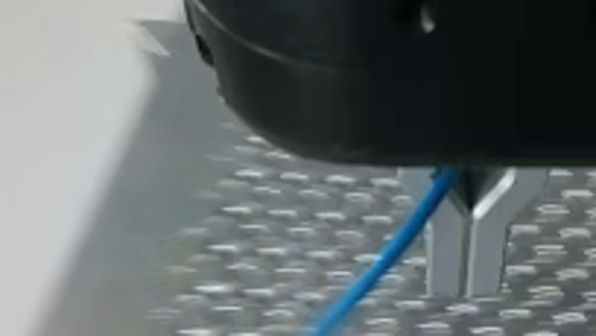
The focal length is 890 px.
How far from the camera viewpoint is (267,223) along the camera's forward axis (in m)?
0.37

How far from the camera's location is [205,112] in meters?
0.42

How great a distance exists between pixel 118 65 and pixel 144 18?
1.58 inches

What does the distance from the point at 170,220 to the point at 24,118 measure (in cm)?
13.2

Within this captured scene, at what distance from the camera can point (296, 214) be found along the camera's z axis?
0.37m

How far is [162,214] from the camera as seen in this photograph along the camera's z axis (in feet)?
1.25

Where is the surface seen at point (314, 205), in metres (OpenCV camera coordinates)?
(0.007, 0.016, 0.371)

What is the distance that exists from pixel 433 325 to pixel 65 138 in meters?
0.22

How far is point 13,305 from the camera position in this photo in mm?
383

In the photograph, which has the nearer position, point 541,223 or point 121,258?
point 541,223

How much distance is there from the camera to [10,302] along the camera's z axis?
385mm

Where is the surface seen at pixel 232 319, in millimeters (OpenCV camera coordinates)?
(-25, 58, 339)

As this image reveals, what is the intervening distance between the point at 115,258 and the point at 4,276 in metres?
0.06

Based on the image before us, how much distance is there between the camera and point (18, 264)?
0.40 meters

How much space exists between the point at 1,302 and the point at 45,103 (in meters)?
0.12

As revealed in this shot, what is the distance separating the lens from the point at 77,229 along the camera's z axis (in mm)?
385

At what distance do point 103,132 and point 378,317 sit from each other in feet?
0.62

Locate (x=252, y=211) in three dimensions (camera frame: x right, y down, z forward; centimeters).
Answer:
(-1.9, 1.8, 37.3)

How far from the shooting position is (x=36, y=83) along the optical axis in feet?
1.60
